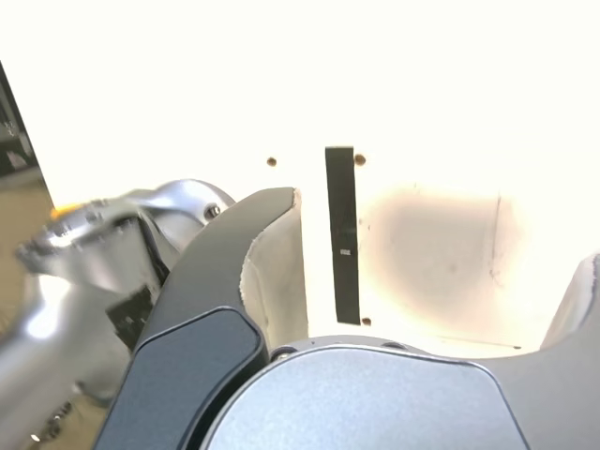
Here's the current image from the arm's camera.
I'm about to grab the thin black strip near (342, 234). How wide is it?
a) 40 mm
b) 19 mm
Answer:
b) 19 mm
